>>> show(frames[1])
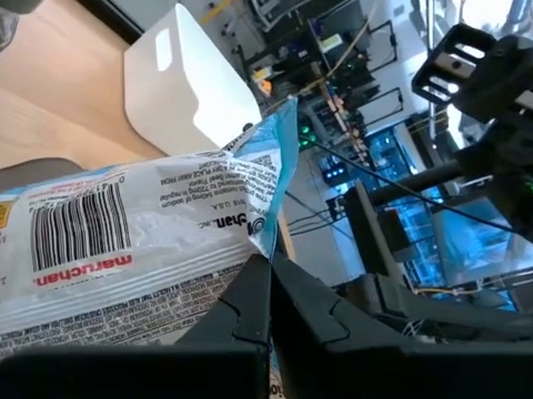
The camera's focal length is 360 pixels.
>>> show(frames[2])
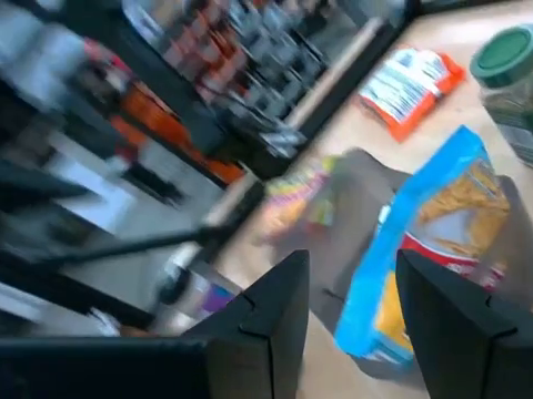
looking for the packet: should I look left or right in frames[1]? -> Left.
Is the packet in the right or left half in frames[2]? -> Right.
